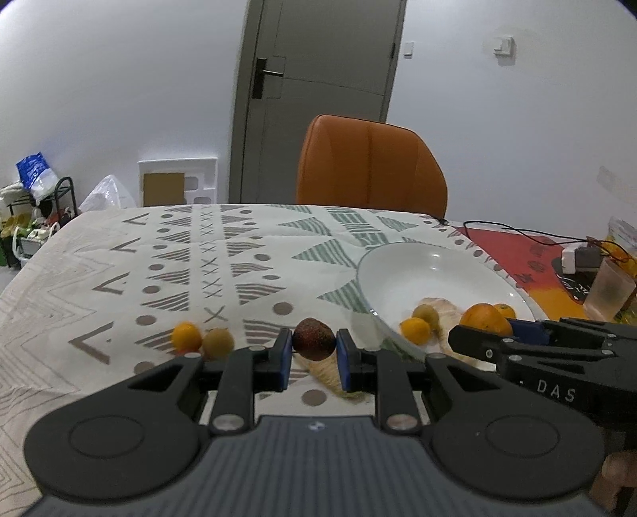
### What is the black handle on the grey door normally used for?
It is used for opening and closing the door.

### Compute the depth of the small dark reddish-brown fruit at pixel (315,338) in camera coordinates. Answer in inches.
5.7 inches

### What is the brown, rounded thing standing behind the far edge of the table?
It is the back of a brown chair.

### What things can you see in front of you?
I can see a table with a patterned cloth, a white plate, several small round fruit-like items, a brown chair, a grey door, some cables and part of another gripper.

